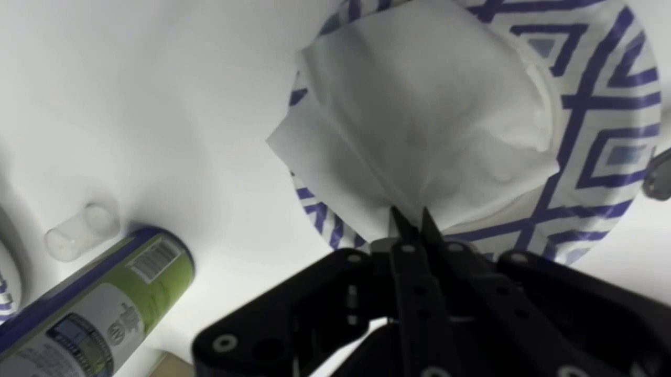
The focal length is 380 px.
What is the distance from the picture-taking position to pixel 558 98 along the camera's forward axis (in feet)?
0.543

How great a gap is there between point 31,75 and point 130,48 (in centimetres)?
6.6

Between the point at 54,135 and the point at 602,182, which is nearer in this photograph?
the point at 602,182

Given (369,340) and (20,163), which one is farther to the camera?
(20,163)

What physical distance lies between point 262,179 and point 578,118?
160mm

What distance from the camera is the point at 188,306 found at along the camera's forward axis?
26.5 cm

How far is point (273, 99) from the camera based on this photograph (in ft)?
0.672

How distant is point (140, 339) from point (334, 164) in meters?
0.137

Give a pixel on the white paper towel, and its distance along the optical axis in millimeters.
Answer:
(419,99), 163 millimeters

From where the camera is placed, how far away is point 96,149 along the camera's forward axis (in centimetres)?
23.1

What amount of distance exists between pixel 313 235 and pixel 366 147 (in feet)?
0.284

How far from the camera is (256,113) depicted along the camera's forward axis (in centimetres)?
20.9

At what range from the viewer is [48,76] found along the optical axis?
0.218 meters

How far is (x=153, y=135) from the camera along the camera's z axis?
22.2 centimetres

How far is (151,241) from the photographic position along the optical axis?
23.1 centimetres

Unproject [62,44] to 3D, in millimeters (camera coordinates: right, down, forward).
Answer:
(-150, -79, 209)

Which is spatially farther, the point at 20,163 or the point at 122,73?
the point at 20,163

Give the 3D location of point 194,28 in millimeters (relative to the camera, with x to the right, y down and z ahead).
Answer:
(-73, -83, 197)
